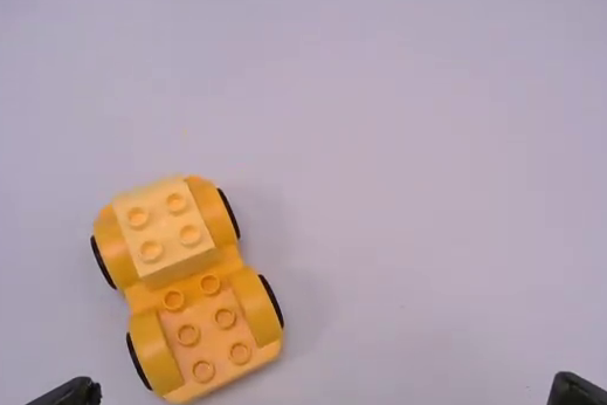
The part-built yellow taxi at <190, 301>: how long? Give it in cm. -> 9cm.
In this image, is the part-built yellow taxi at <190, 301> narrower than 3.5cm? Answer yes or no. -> No.
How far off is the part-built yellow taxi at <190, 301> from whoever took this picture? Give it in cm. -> 19cm.
